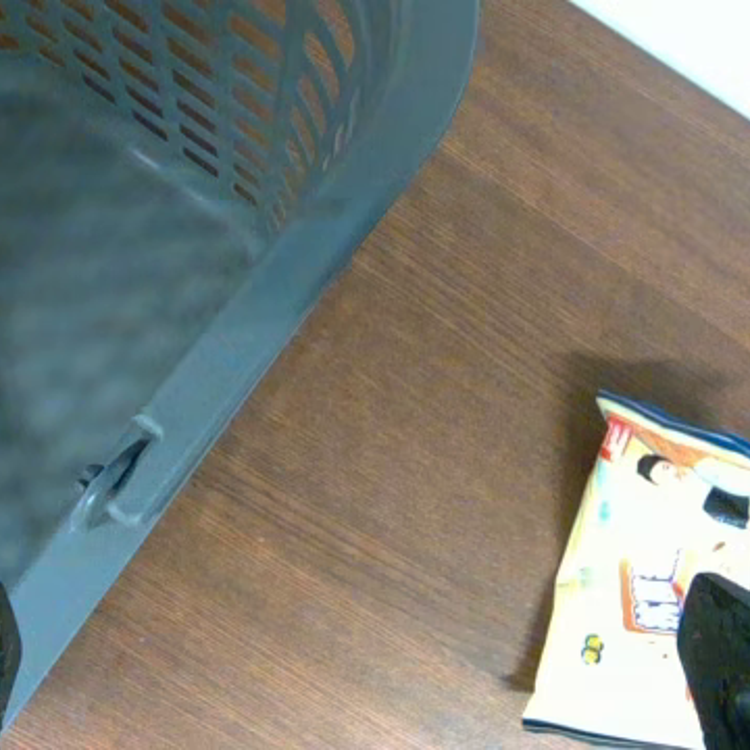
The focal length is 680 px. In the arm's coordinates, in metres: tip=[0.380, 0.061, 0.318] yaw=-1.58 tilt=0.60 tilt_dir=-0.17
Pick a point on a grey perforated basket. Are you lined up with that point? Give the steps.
Grey perforated basket: at (40, 198)
Spot straight below the gripper: (295, 501)
Error right in the image: about -0.153 m
Error up in the image: about 0.175 m
Image right, in the arm's axes = (cos(yaw), sin(yaw)) = (cos(-1.58), sin(-1.58)) = (-0.009, -1.000)
Image up, in the arm's axes = (-sin(yaw), cos(yaw)) = (1.000, -0.009)
Move = error right * image right + error up * image up = -0.153 * (-0.009, -1.000) + 0.175 * (1.000, -0.009) = (0.176, 0.151) m
New position = tip + move = (0.380, 0.061) + (0.176, 0.151) = (0.556, 0.212) m
Length of the move = sqrt(0.176^2 + 0.151^2) = 0.232 m
Lined up (within 0.02 m)? 0.232 >= 0.02, so no
